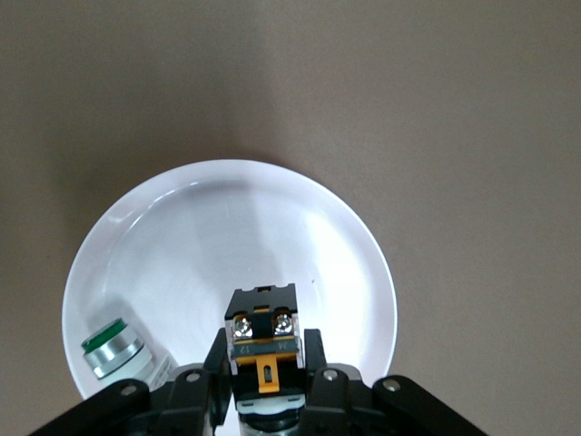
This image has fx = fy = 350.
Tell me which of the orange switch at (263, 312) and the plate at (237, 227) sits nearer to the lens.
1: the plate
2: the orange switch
2
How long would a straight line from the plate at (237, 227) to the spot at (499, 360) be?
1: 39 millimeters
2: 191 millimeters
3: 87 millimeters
2
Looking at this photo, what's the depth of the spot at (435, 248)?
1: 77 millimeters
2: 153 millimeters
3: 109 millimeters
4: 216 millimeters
4
